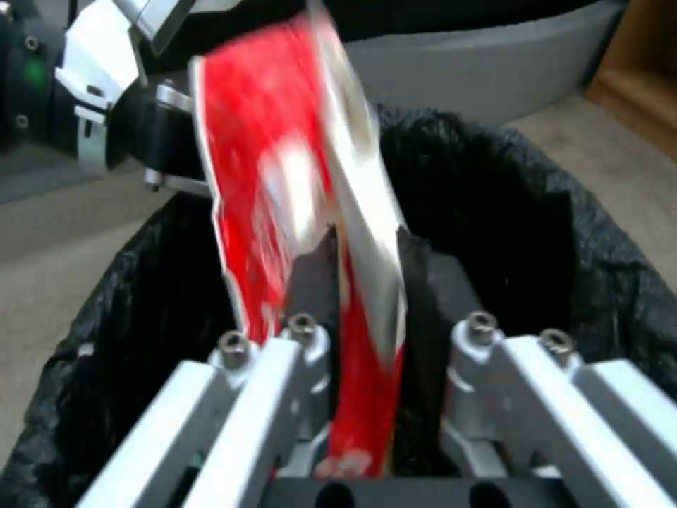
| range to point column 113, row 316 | 17.3 centimeters |
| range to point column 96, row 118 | 17.4 centimeters |
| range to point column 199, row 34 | 56.4 centimeters |
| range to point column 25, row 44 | 15.9 centimeters |
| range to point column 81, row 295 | 56.0 centimeters |
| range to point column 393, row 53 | 71.7 centimeters |
